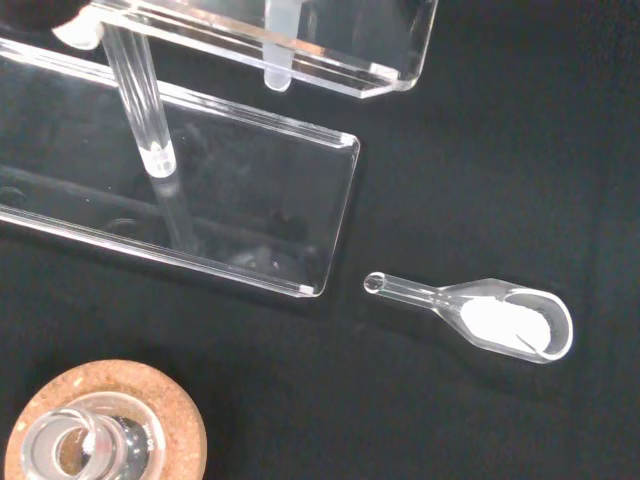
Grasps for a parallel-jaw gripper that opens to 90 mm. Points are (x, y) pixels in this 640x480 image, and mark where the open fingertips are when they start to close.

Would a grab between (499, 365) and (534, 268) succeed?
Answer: Yes

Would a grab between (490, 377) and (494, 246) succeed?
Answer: Yes

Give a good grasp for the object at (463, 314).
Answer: [[488, 356], [511, 270]]

